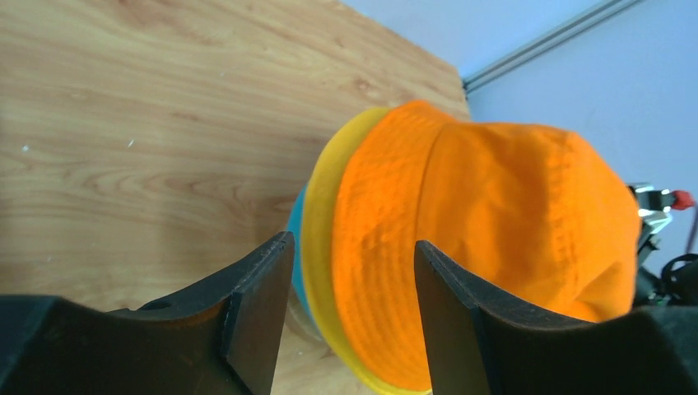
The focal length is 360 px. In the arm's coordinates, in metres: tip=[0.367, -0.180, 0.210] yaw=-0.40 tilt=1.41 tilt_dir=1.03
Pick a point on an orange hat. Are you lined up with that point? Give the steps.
Orange hat: at (504, 191)
Going straight down, the gripper lands at: (186, 308)
Error right in the image ≈ 0.080 m
Error up in the image ≈ 0.045 m
Image right, in the arm's axes = (cos(yaw), sin(yaw)) = (cos(-0.40), sin(-0.40)) = (0.921, -0.389)
Image up, in the arm's axes = (-sin(yaw), cos(yaw)) = (0.389, 0.921)
Move = error right * image right + error up * image up = 0.080 * (0.921, -0.389) + 0.045 * (0.389, 0.921) = (0.091, 0.010) m
Goal = tip + move = (0.367, -0.180) + (0.091, 0.010) = (0.458, -0.170) m
Length of the move = sqrt(0.091^2 + 0.010^2) = 0.092 m
Lined up (within 0.02 m)? 0.092 >= 0.02, so no
